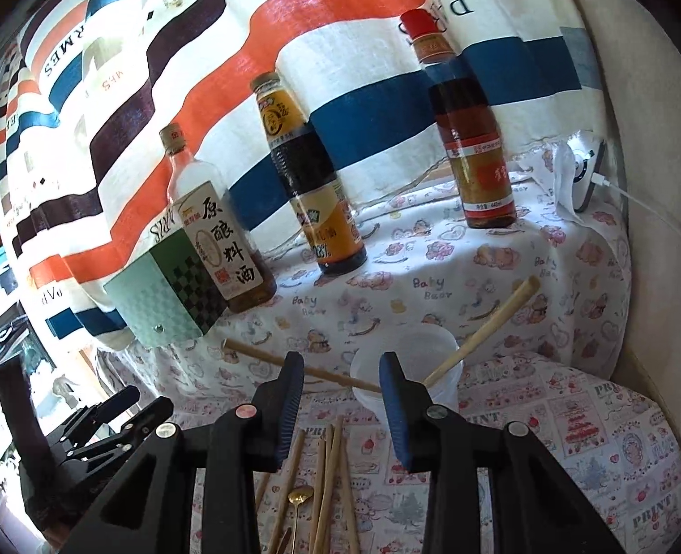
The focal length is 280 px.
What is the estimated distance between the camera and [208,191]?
0.277m

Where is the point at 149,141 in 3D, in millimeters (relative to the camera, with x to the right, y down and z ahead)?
(-304, -220, 321)

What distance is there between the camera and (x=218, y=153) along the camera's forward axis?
11.73 inches

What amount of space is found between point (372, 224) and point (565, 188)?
0.827 feet

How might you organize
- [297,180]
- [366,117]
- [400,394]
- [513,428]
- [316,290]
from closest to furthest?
[513,428], [400,394], [366,117], [297,180], [316,290]

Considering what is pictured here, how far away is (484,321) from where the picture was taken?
26.6cm

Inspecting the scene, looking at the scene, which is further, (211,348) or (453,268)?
(211,348)

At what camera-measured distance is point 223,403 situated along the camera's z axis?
410 millimetres

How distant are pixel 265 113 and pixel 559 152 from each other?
1.047ft

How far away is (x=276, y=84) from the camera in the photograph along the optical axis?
0.777 ft

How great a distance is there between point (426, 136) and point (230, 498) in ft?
1.021

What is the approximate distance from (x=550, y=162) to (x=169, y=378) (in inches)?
27.07

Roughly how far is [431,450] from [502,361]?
0.285m

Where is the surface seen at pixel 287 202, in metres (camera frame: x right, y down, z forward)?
(-0.069, -0.097, 0.342)

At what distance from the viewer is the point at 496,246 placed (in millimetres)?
235

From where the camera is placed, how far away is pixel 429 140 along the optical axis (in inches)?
10.12

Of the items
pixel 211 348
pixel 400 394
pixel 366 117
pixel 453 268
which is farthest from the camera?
pixel 211 348

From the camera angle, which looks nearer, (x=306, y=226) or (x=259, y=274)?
(x=306, y=226)

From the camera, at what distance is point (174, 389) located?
0.444 meters

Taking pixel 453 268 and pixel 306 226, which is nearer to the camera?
pixel 453 268

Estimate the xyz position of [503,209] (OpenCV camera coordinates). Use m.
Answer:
(0.172, -0.074, 0.249)

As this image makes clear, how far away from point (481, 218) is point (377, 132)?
0.462 feet

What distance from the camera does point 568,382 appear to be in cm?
20.8
